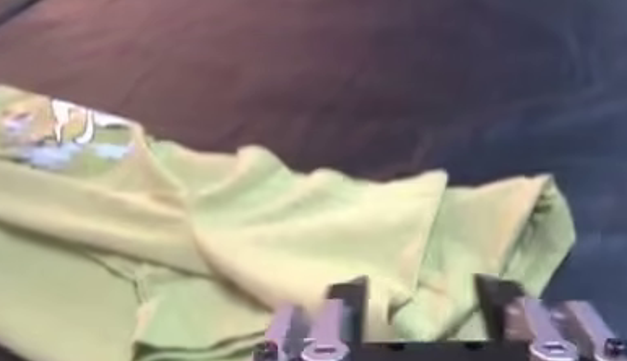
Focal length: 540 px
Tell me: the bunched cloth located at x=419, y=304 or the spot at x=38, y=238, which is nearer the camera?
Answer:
the bunched cloth located at x=419, y=304
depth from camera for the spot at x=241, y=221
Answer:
around 33.7 centimeters
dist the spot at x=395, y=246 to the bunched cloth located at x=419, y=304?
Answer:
around 3.8 centimeters
